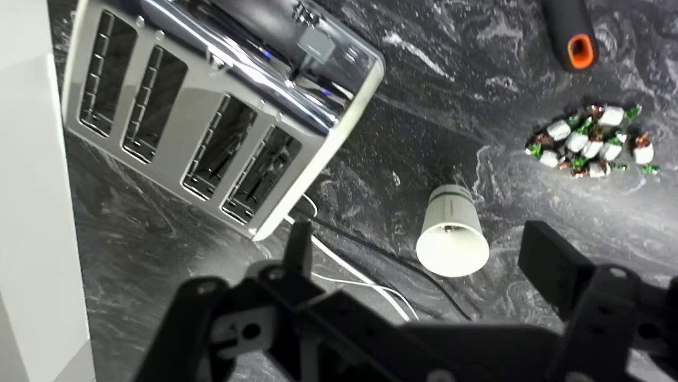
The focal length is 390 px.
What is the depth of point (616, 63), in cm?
43.0
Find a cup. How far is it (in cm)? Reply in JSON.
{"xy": [453, 248], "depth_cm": 54.5}
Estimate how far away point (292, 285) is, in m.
0.110
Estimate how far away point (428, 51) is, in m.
0.465
